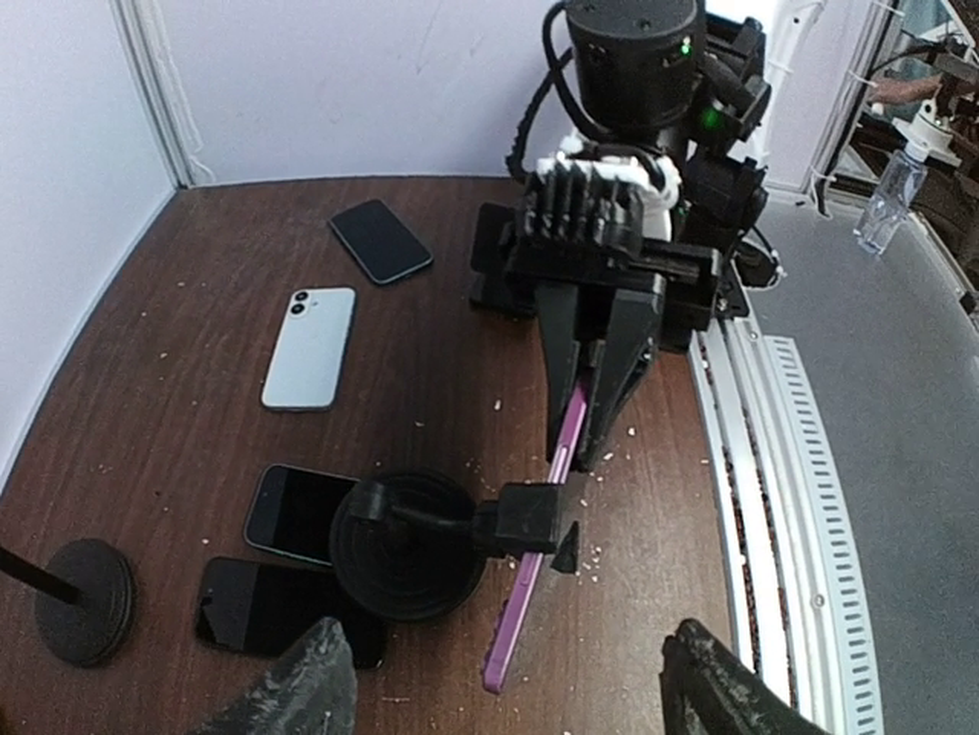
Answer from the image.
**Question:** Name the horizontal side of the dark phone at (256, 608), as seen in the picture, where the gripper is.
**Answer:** right

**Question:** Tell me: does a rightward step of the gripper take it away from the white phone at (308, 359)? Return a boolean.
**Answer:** True

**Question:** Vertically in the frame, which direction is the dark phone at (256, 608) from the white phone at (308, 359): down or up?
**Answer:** down

